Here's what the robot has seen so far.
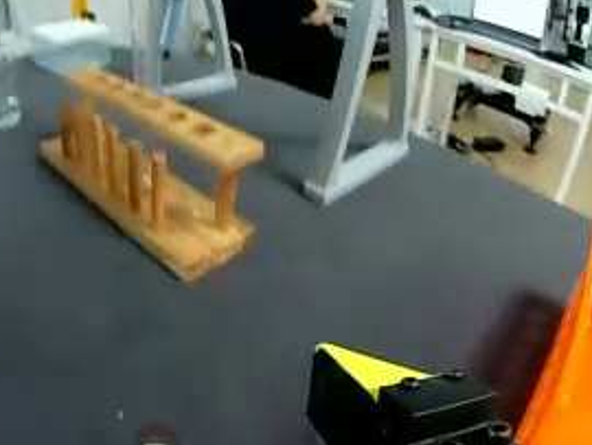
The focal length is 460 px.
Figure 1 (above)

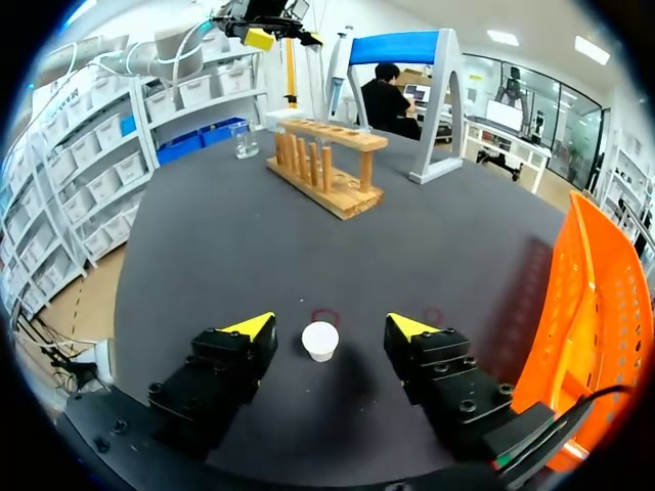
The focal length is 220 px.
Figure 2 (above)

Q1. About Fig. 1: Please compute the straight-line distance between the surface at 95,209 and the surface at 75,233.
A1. Around 0.036 m.

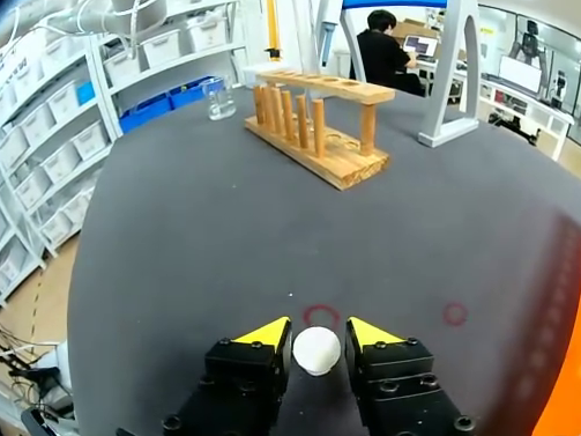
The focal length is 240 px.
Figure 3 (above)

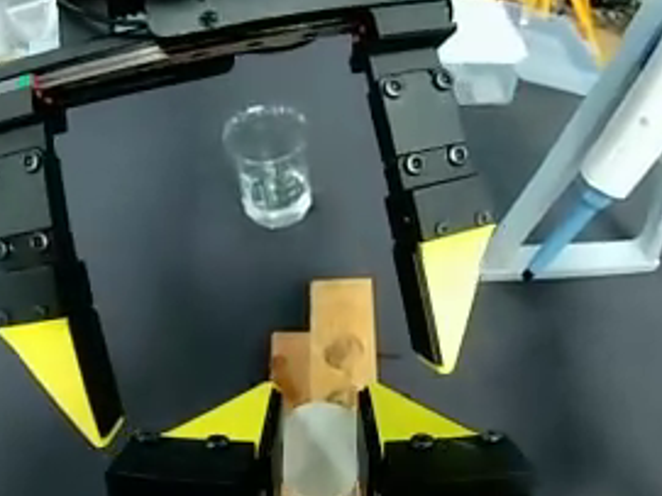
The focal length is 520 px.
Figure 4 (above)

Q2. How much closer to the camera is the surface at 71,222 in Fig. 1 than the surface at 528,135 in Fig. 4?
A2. 0.149 m.

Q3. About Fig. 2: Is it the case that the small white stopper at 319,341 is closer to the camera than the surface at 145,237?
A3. Yes.

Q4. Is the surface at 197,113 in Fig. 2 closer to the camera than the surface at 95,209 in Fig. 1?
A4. No.

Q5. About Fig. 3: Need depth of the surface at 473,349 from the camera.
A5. Around 0.095 m.

